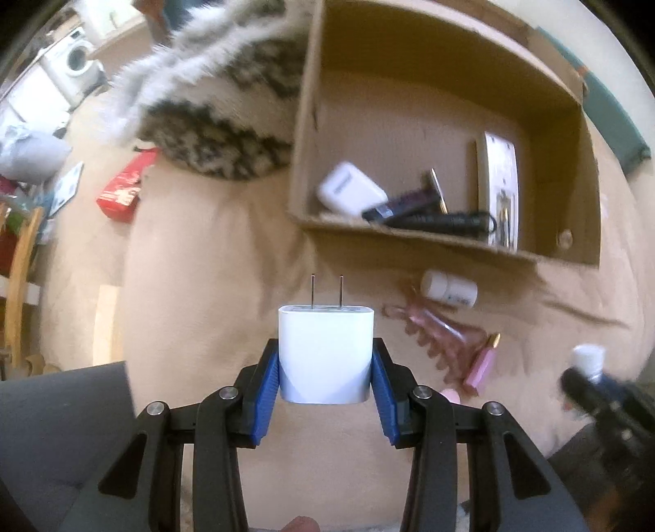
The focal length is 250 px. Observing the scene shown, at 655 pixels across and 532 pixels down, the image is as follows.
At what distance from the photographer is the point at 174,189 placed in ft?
0.71

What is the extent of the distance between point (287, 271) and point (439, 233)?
5.38 inches

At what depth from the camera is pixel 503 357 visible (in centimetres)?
19.3

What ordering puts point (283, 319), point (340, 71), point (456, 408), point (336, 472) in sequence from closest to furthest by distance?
point (456, 408), point (283, 319), point (336, 472), point (340, 71)

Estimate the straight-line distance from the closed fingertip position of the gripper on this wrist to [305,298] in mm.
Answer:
70

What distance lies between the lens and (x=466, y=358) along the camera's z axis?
0.19 metres

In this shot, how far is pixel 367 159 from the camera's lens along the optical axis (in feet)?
0.69

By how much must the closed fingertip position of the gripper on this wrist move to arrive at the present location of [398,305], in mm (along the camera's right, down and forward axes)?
(60, -12, 69)

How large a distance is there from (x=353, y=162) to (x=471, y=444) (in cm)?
22.1

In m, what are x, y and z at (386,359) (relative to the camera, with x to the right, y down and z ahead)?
(0.025, 0.033, 0.098)

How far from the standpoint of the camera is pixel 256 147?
8.04 inches

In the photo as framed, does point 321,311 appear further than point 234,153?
No

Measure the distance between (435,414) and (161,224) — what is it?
260 mm

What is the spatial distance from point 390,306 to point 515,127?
28.2 cm

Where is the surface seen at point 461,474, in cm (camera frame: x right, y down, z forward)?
(11.3, 16.3, 13.8)

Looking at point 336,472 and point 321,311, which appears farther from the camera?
point 336,472

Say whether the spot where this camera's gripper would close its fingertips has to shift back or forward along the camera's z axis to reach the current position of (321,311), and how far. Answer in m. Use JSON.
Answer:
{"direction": "back", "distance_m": 0.028}

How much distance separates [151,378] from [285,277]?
15.4 cm

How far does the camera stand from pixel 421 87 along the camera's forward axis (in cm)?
20.1

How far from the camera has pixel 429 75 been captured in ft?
0.59

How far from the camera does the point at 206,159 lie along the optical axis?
0.21 m

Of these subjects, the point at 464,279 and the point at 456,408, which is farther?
the point at 464,279

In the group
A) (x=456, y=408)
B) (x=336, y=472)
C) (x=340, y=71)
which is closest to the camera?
(x=456, y=408)

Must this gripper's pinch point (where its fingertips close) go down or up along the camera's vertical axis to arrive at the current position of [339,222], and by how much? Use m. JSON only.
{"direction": "up", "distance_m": 0.062}

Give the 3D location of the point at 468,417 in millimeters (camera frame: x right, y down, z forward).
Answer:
(47, 46, 64)

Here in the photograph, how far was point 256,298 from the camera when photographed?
19.3 cm

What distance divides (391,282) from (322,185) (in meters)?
0.10
